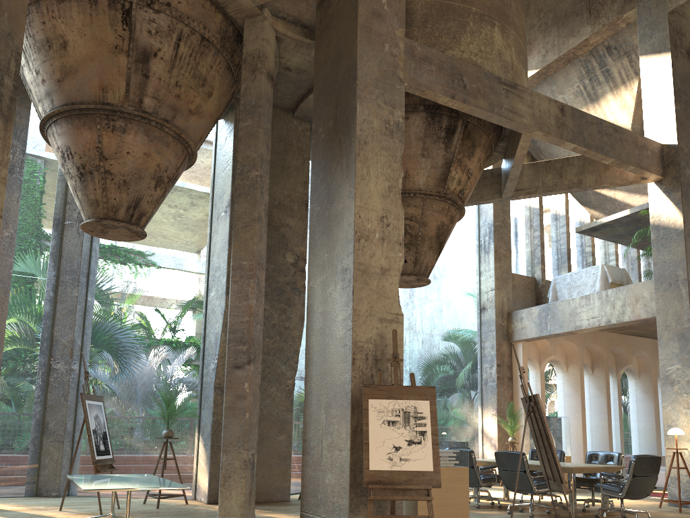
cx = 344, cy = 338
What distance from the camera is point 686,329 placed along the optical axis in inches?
391

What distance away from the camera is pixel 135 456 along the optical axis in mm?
36745

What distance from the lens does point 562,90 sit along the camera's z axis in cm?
1368

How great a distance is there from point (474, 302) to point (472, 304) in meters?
2.08

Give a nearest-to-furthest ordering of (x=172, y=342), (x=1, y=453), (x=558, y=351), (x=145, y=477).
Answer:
(x=145, y=477)
(x=558, y=351)
(x=1, y=453)
(x=172, y=342)

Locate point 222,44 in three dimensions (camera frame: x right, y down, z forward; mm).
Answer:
(-1591, -3833, 7703)

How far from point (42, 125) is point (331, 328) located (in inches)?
185

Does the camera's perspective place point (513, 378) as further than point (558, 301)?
Yes

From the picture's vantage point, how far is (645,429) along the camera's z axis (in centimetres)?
1614

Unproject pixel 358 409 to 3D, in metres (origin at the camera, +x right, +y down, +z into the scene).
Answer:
(0.14, 0.70, 5.84)

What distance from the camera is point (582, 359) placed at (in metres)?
14.8

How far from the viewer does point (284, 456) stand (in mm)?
9499

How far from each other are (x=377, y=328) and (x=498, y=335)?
28.0 ft

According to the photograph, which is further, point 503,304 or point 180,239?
point 180,239

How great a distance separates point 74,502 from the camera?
345 inches

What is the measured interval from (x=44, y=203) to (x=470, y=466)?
136 feet

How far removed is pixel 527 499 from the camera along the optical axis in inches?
415

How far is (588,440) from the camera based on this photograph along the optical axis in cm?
5122

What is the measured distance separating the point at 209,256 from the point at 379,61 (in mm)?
4673

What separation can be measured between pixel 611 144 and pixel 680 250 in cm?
219

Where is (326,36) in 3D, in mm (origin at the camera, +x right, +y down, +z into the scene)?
(-225, -3672, 7182)

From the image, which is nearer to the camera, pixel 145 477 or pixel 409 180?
pixel 145 477

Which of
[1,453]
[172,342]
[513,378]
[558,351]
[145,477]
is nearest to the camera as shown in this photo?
[145,477]
